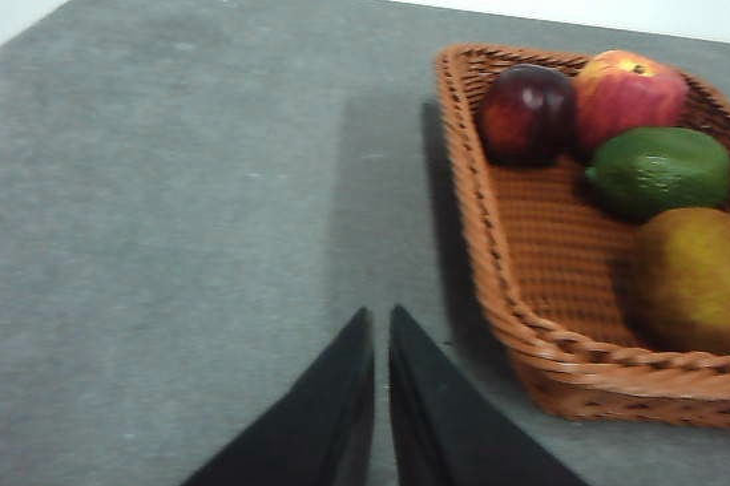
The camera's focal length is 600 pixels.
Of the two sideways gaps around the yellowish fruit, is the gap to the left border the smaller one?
no
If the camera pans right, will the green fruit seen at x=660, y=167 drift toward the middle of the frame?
yes
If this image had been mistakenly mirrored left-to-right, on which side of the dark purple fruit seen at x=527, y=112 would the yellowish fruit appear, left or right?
left
